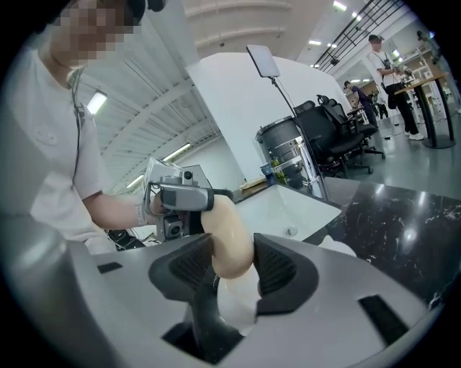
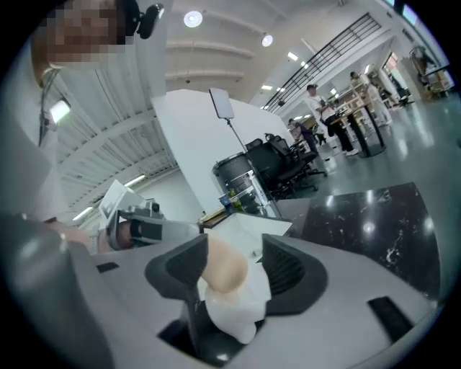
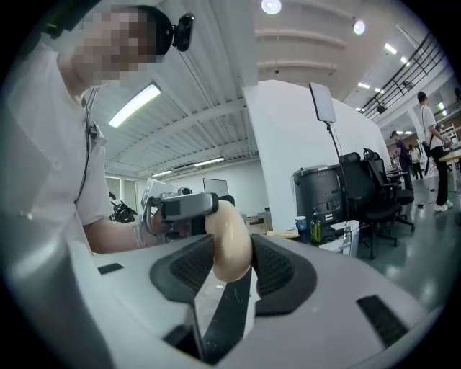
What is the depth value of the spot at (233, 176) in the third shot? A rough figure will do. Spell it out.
four hundred sixty-two centimetres

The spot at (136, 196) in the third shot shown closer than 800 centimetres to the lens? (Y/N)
Y

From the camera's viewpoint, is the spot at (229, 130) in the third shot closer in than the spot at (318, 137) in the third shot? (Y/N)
N

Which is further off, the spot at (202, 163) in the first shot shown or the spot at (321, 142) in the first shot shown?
the spot at (202, 163) in the first shot shown

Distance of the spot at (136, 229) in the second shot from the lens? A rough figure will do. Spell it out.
eleven centimetres

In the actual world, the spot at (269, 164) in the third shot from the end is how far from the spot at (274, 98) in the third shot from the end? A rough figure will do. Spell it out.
one hundred forty-three centimetres

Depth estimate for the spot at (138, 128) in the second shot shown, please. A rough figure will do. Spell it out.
one hundred seventy centimetres

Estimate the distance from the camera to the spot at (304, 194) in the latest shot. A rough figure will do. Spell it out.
one hundred twenty-two centimetres

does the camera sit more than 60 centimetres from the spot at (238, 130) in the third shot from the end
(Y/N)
Y

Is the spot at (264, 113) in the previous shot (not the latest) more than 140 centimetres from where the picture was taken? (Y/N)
Y

